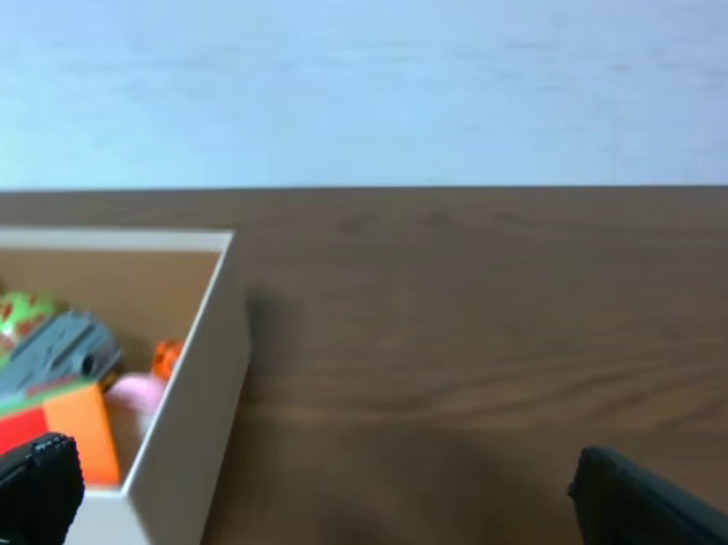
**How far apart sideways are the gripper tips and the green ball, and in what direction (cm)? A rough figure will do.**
left: 20

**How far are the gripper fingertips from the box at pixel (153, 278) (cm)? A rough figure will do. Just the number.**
29

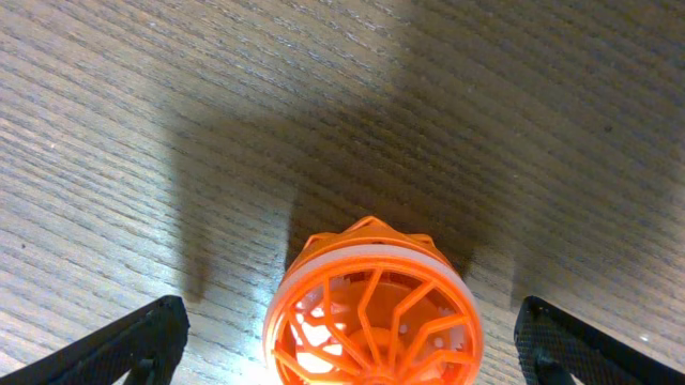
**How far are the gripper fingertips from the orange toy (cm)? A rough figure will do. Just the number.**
2

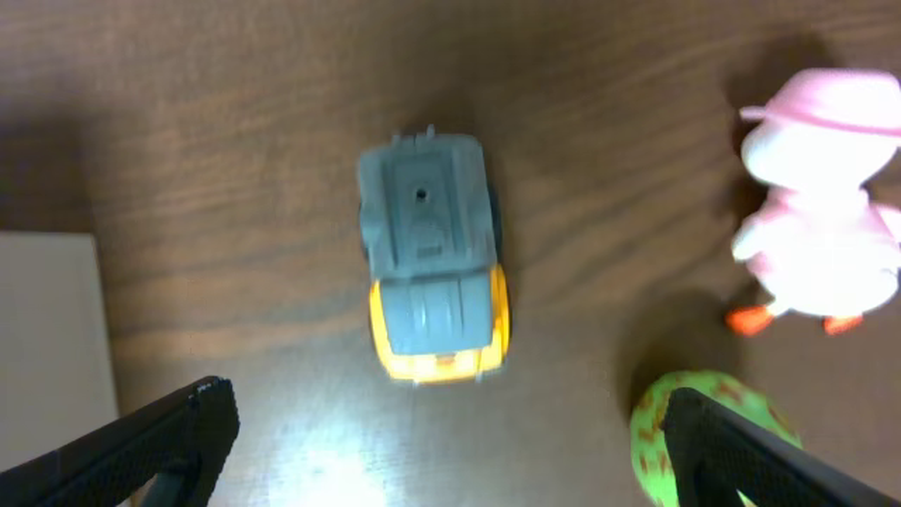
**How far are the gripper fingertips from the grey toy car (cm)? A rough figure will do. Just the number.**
8

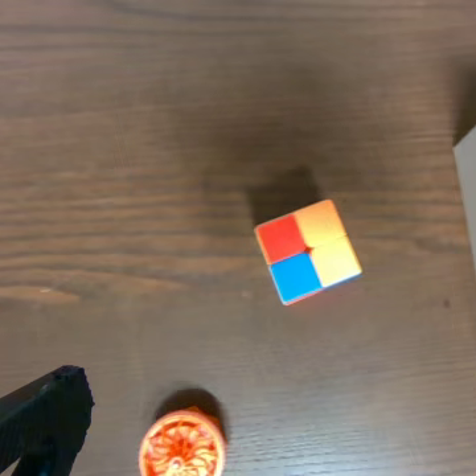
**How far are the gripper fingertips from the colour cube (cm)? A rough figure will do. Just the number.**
16

